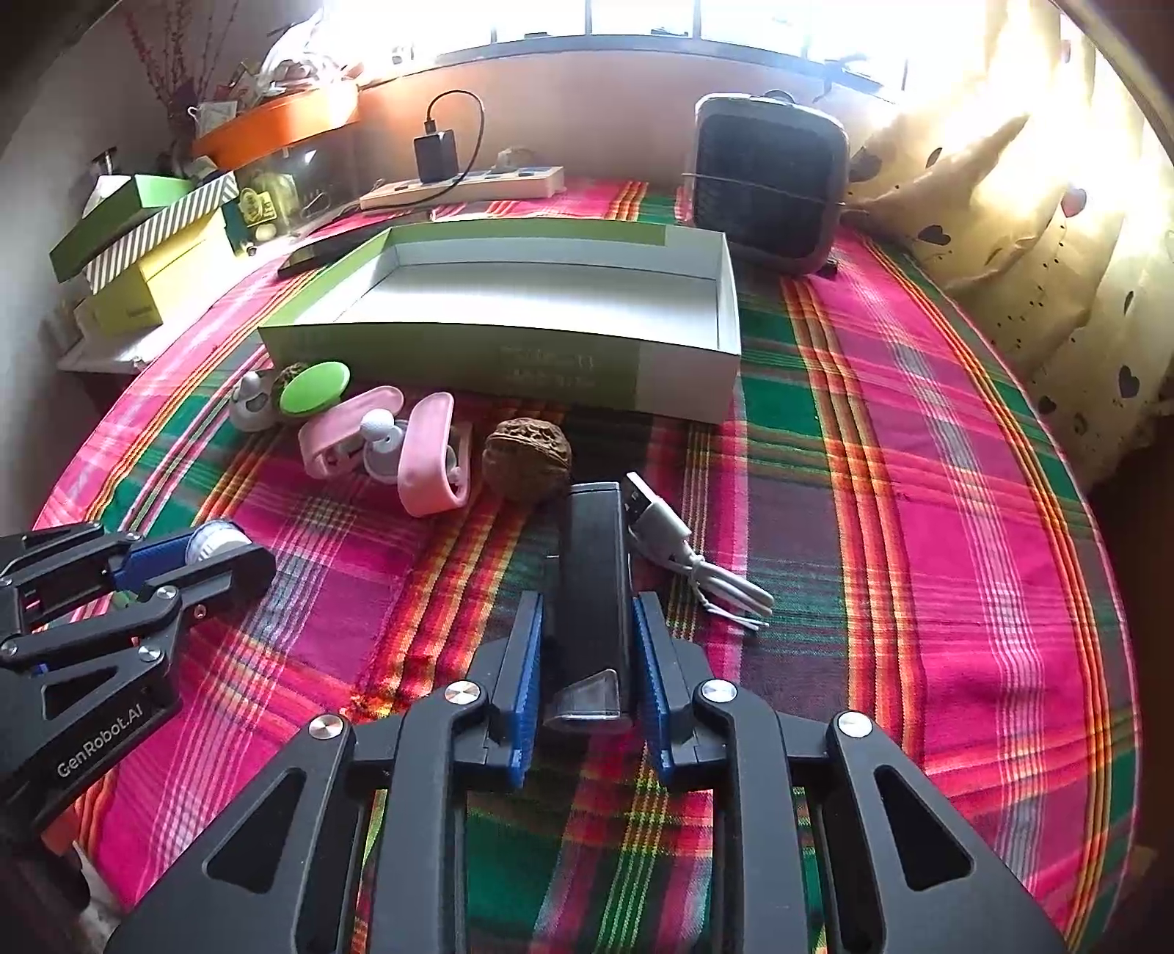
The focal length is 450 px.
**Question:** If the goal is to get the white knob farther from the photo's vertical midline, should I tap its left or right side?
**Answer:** right

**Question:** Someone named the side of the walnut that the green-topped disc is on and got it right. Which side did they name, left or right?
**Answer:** left

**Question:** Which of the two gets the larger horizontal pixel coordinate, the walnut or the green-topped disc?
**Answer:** the walnut

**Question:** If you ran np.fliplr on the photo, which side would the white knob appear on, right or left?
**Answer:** right

